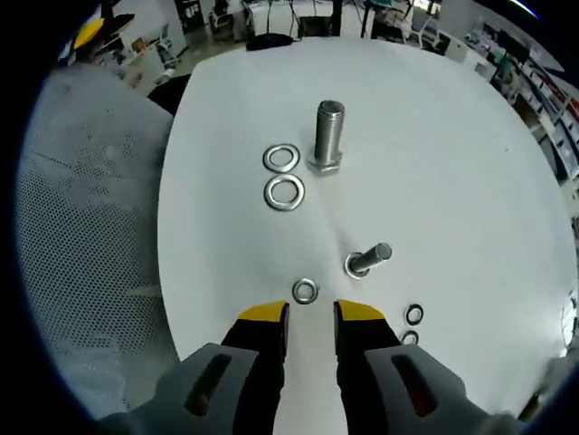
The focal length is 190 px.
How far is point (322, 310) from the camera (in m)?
0.13
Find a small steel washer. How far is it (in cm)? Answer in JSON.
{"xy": [304, 281], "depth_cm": 13.6}
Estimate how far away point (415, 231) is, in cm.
14.8
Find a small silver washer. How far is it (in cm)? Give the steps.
Pixel: (276, 204)
Endpoints: (264, 192), (304, 192)
Size in pixels = 304 - 264 = 40 px
Real size ≈ 3.4 cm
Depth = focal length · real size / size in pixels = 190 · 3.4 / 40 = 16.1 cm
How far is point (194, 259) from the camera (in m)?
0.14
